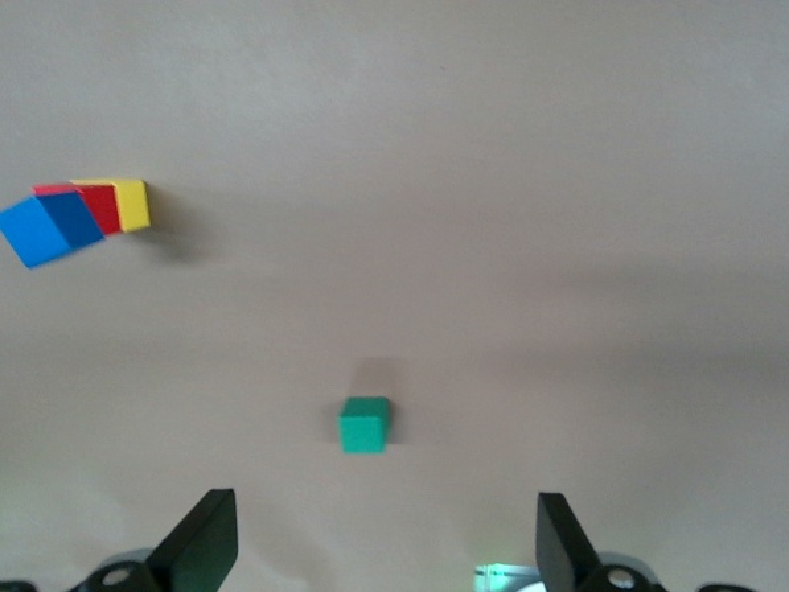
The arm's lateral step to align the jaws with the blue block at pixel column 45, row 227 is 0.313 meters to the left.
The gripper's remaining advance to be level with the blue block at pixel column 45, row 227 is 0.288 meters.
